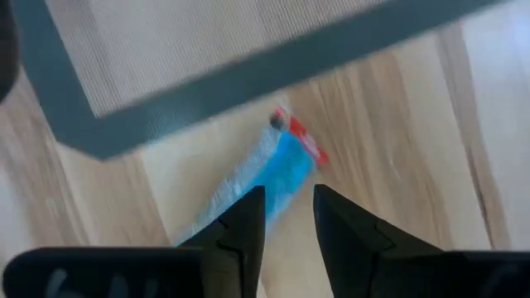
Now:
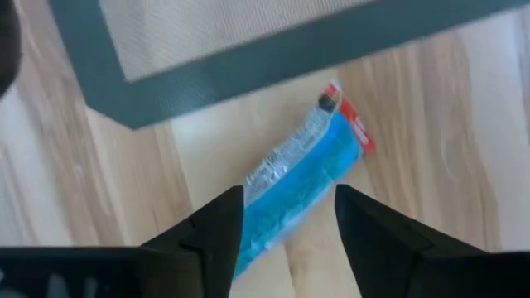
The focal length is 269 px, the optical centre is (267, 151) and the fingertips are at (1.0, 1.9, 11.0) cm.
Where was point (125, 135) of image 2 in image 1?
[95, 166]
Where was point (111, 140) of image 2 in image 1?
[82, 172]
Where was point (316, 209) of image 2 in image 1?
[279, 220]
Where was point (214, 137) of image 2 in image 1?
[180, 163]
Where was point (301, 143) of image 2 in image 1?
[257, 160]
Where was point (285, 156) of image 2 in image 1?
[244, 174]
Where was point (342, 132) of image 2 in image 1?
[291, 149]
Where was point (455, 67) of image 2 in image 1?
[392, 81]
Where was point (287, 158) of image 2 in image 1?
[246, 176]
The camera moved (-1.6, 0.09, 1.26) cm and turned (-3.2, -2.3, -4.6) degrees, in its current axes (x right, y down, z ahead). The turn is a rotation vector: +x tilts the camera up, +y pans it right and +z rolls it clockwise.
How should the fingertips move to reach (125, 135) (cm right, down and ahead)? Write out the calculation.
Match in image 1: (95, 166)
Lens distortion: small
With the camera's turn undone = (95, 166) rotated by (3.2, 2.3, 4.6) degrees = (110, 138)
Shift in x = 110 − 125 = -15 px
Pixels from centre = 110 − 267 = -157 px
Depth = (focal length × move right − pixels from centre × move ahead) ÷ shift = (269 × (-1.6) − (-157) × 1.26) ÷ (-15) = (-430.4 − (-197.82)) ÷ (-15) = -232.58 ÷ (-15) = 15.5 cm
Right of the camera = (x − centre x) × depth ÷ focal length = (125 − 267) × 15.5 ÷ 269 = -8.2 cm
Down from the camera = (y − centre y) × depth ÷ focal length = (135 − 151) × 15.5 ÷ 269 = -0.9 cm
From the fingertips = (right, down, depth) − fingertips = (-8.2, -0.9, 15.5) − (1.0, 1.9, 11.0) = (-9.2, -2.8, 4.5) cm
Would closing now pinch that exact spot? no
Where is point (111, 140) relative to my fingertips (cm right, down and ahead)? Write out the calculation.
Match in image 1: (82, 172)
Lens distortion: small
With the camera's turn undone = (82, 172) rotated by (3.2, 2.3, 4.6) degrees = (97, 143)
Shift in x = 97 − 111 = -14 px
Pixels from centre = 97 − 267 = -170 px
Depth = (focal length × move right − pixels from centre × move ahead) ÷ shift = (269 × (-1.6) − (-170) × 1.26) ÷ (-14) = (-430.4 − (-214.2)) ÷ (-14) = -216.2 ÷ (-14) = 15.4 cm
Right of the camera = (x − centre x) × depth ÷ focal length = (111 − 267) × 15.4 ÷ 269 = -8.9 cm
Down from the camera = (y − centre y) × depth ÷ focal length = (140 − 151) × 15.4 ÷ 269 = -0.6 cm
From the fingertips = (right, down, depth) − fingertips = (-8.9, -0.6, 15.4) − (1.0, 1.9, 11.0) = (-9.9, -2.5, 4.4) cm
Would closing now pinch that exact spot? no
